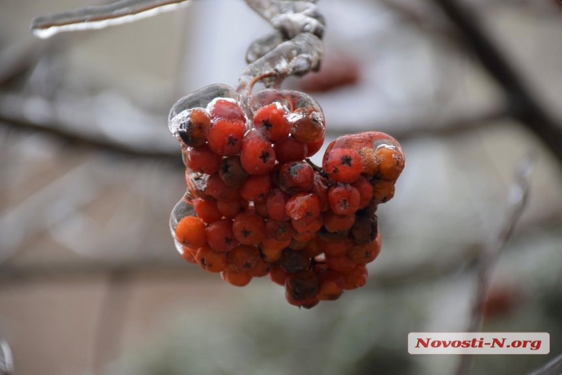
Input: Would a 3.4 cm slot accommodate the bunch of rowan berries widthwise?
Output: no
Input: The shriveled berry at (257, 155) — how wide is it in reality? Roughly is fine. Tell me briefly.
Output: It's about 1 cm across.
